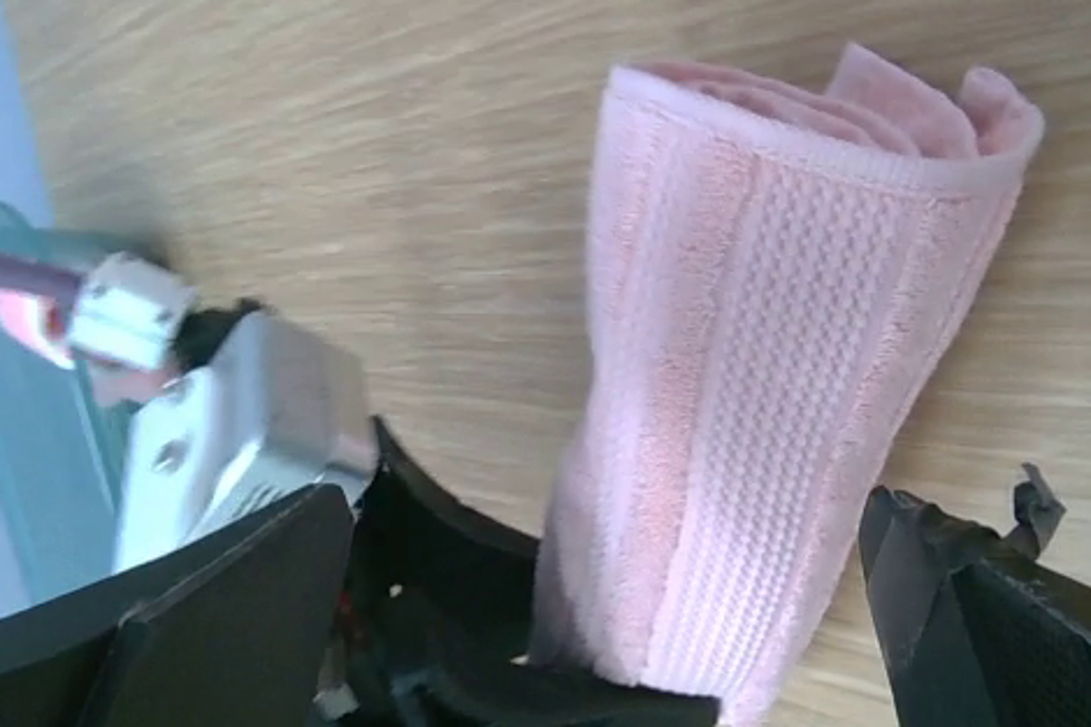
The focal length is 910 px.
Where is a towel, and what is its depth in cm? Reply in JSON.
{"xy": [790, 240], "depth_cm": 17.8}
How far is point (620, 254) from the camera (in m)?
0.194
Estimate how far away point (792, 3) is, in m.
0.246
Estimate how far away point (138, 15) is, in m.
0.505
